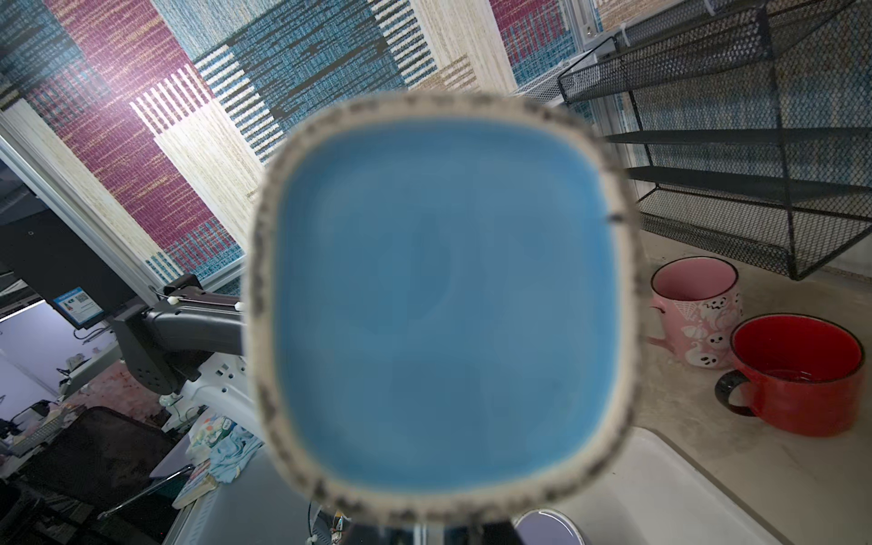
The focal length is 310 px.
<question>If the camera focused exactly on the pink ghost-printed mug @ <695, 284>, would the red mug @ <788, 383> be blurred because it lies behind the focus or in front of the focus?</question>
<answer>In front of the focus.</answer>
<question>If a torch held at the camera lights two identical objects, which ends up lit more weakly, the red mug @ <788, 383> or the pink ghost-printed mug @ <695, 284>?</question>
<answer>The pink ghost-printed mug.</answer>
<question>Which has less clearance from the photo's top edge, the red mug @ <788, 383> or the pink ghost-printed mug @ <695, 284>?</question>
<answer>The pink ghost-printed mug.</answer>
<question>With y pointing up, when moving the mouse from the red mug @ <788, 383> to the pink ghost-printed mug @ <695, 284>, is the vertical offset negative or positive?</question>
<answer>Positive.</answer>
